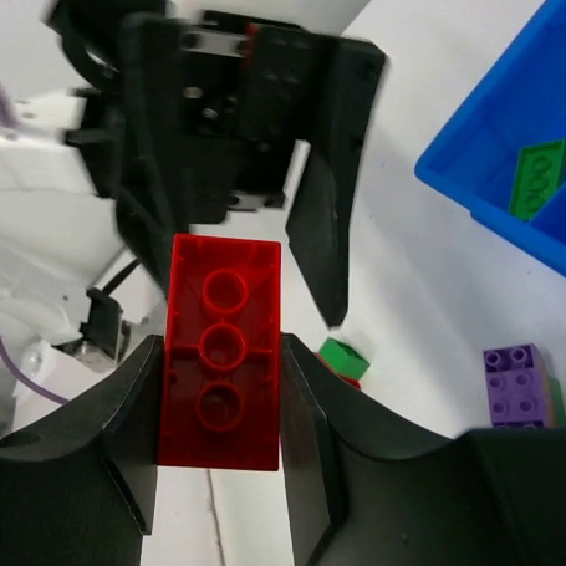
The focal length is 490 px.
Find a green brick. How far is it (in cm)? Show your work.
Location: (342, 360)
Endpoints: (322, 345), (363, 373)
Size in pixels = sqrt((363 - 322)**2 + (373 - 345)**2) = 50 px
True size ~ 4.3 cm
Depth = focal length * true size / size in pixels = 490 * 4.3 / 50 = 42.1 cm
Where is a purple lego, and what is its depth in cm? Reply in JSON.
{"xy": [520, 401], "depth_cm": 29.4}
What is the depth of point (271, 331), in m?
0.135
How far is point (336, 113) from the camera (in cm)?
21.5
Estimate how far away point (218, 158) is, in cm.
23.8
